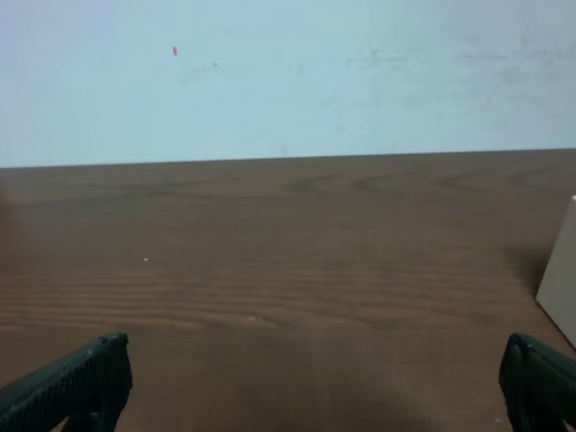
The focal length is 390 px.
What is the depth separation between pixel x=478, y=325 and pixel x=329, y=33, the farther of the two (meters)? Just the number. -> 0.206
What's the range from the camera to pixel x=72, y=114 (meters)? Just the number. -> 0.599
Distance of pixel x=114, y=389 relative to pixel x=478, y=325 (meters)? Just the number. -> 0.290
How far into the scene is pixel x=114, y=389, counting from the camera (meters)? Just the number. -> 0.092
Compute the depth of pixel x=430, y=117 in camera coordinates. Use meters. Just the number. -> 0.557
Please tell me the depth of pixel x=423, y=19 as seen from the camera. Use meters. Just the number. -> 0.491
